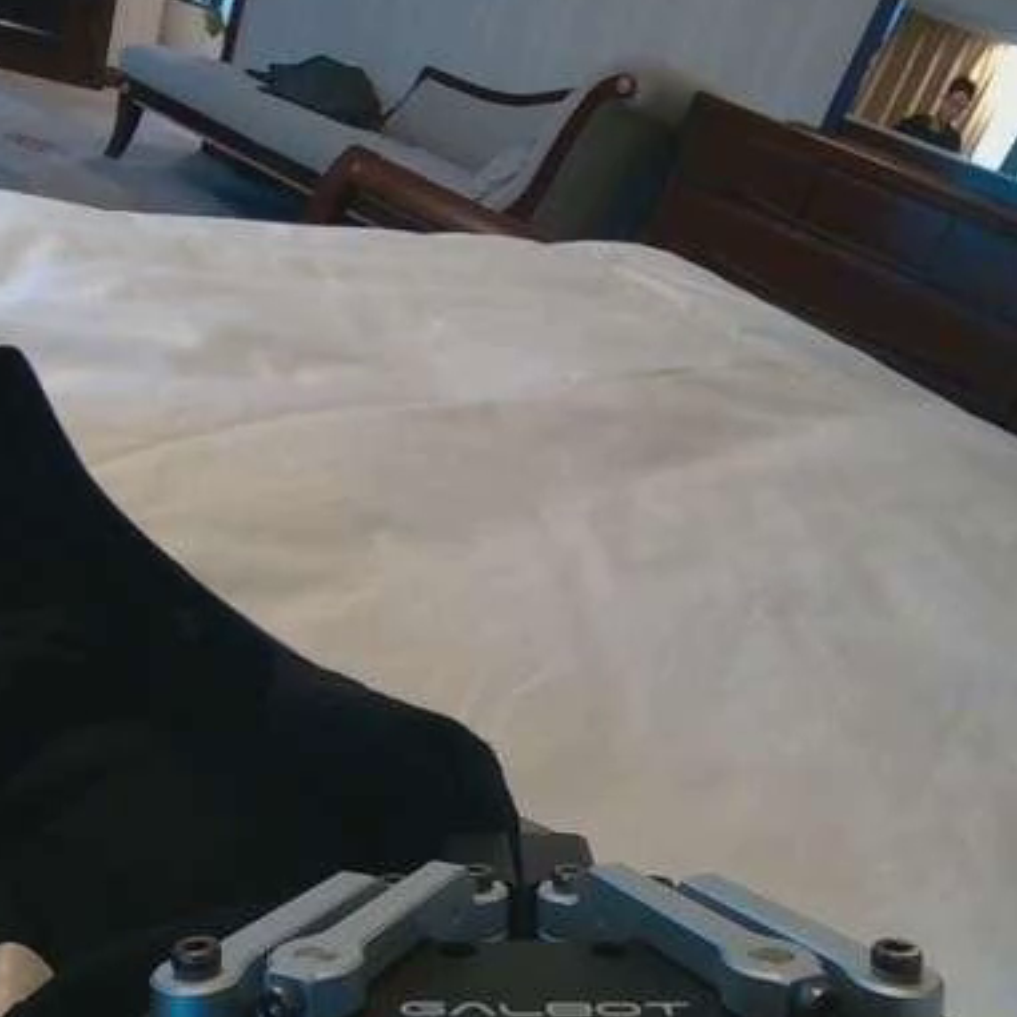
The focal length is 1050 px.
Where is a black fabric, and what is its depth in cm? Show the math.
Pixel: (324, 84)
Endpoints: (272, 64), (379, 107)
Apparent size = √((379 - 272)² + (107 - 64)²) = 115 px
True size ≈ 38.4 cm
Depth = focal length · true size / apparent size = 1050 · 38.4 / 115 = 350.6 cm
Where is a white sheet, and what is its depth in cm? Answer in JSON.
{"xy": [780, 628], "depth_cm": 51.0}
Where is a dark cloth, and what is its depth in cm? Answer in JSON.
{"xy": [924, 124], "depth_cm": 286.5}
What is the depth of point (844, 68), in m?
2.937
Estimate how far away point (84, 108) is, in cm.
404.2
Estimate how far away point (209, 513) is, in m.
0.420
